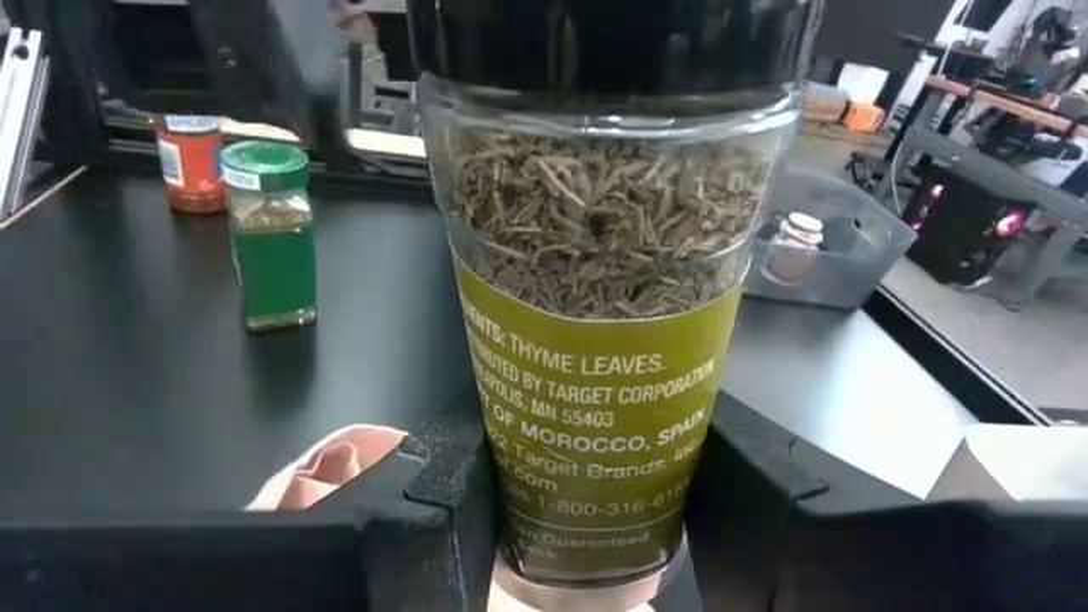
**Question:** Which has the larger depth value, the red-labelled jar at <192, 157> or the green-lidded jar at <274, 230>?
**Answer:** red-labelled jar

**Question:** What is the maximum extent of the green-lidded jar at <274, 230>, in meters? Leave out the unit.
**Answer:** 0.113

